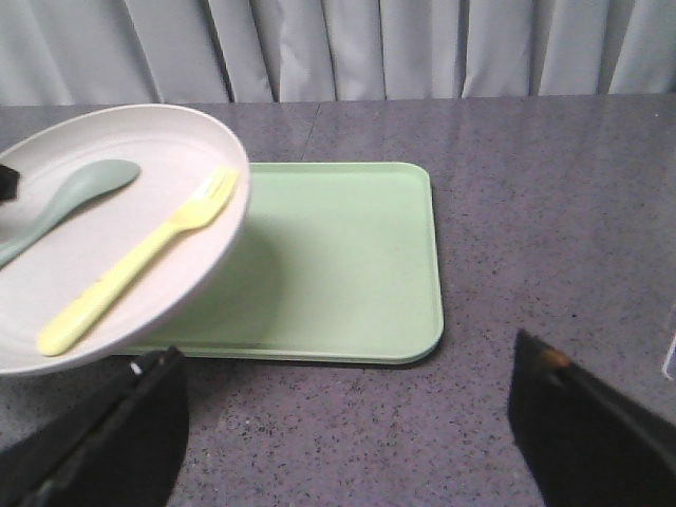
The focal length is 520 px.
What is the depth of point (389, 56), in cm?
68.6
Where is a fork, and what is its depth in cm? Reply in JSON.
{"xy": [64, 330], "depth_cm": 29.6}
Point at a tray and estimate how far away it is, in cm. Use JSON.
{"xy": [327, 277], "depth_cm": 41.8}
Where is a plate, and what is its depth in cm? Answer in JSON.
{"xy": [176, 143], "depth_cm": 40.2}
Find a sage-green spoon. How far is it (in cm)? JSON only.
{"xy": [101, 176], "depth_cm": 38.5}
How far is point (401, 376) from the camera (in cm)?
33.9
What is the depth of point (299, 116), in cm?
68.9
